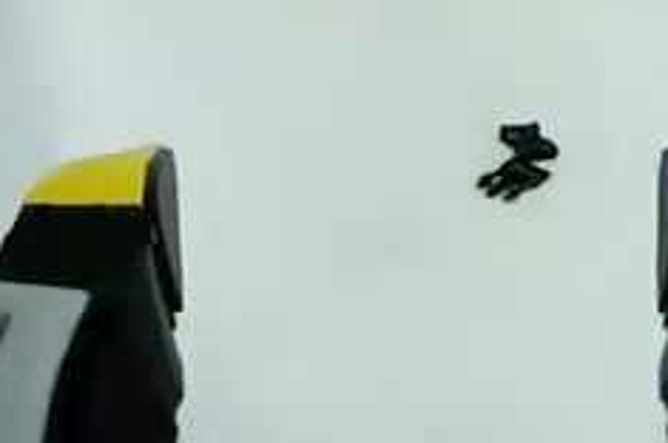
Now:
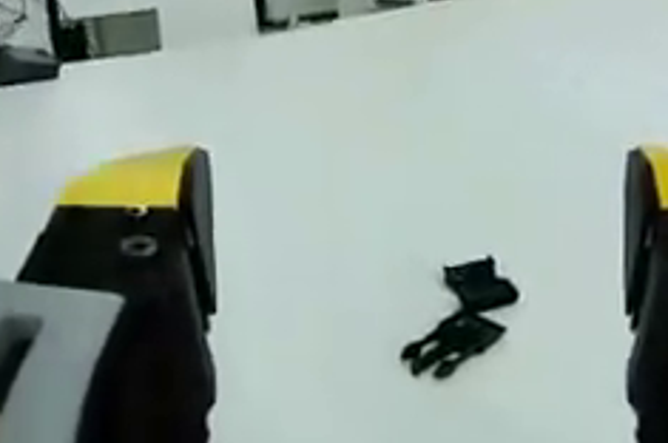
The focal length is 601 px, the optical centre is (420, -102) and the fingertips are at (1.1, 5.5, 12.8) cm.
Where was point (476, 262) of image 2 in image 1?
[524, 125]
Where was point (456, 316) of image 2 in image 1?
[512, 161]
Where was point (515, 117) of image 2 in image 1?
[533, 34]
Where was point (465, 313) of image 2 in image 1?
[519, 160]
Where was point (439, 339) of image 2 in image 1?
[502, 175]
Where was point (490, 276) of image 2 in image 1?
[536, 136]
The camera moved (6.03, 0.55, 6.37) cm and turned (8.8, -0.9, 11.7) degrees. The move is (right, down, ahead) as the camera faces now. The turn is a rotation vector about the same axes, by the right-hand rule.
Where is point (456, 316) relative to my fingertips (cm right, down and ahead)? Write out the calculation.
Same point in image 1: (512, 161)
Lens distortion: too large to triangulate
Depth ~ 16.3 cm
Right of the camera ~ 1.2 cm
Down from the camera ~ 13.8 cm
Offset = (right, down, depth) - fingertips = (1.2, 13.8, 16.3) - (1.1, 5.5, 12.8) = (0.1, 8.3, 3.5) cm
Would the fingertips close on that exact spot? no
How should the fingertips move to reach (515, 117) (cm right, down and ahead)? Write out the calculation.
Same point in image 1: (533, 34)
Lens distortion: large, but it mostly cancels out here
Corrected for the turn = (533, 34) rotated by (-8.8, 0.9, -11.7) degrees = (584, 107)
Shift in x = 584 - 515 = 69 px
Pixels from centre = 584 - 420 = 164 px
Depth = (focal length * move right - pixels from centre * move ahead) / shift = (601 * 6.03 - 164 * 6.37) / 69 = (3624.03 - 1044.68) / 69 = 2579.35 / 69 = 37.4 cm
Right of the camera ~ 6.3 cm
Down from the camera ~ 14.5 cm
Offset = (right, down, depth) - fingertips = (6.3, 14.5, 37.4) - (1.1, 5.5, 12.8) = (5.2, 9.0, 24.6) cm
Would the fingertips close on that exact spot? no
